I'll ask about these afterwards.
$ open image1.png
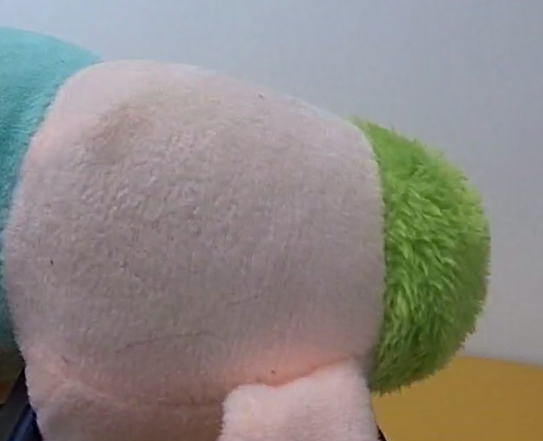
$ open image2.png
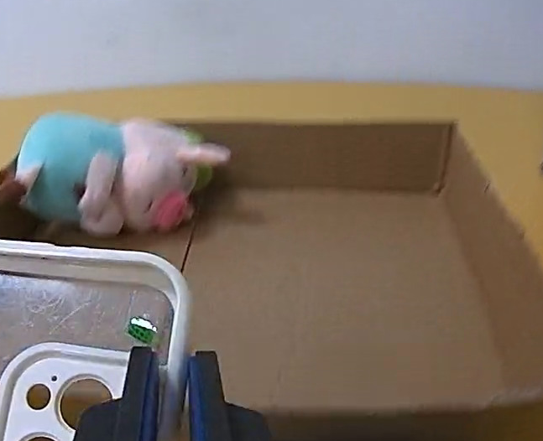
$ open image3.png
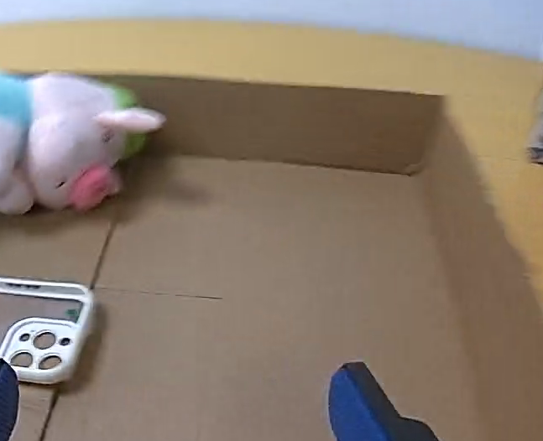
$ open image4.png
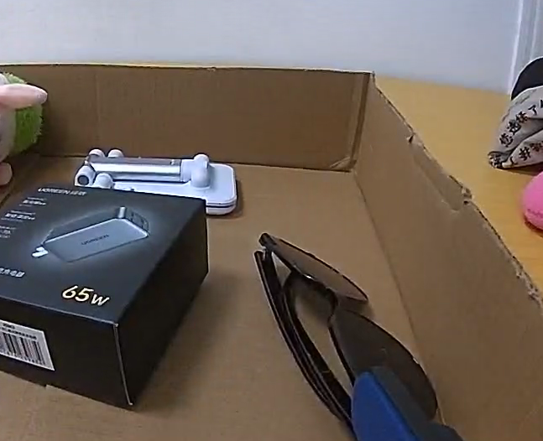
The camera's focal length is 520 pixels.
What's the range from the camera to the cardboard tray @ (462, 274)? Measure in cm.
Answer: 20.7
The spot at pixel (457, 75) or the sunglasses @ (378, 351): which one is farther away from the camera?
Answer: spot at pixel (457, 75)
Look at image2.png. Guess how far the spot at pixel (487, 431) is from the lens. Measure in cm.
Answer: 23.9
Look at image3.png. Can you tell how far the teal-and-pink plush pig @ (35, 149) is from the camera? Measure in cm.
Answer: 33.0
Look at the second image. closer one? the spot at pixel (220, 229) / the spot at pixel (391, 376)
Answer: spot at pixel (391, 376)
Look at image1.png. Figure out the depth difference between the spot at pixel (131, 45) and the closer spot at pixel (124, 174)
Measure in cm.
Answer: 84.2
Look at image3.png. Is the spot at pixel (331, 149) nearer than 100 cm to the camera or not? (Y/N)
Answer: Y
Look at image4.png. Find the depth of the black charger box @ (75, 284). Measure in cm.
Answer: 18.3
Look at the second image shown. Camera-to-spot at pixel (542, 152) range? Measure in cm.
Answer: 67.9
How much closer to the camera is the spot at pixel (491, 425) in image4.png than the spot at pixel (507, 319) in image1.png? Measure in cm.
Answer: 69.4
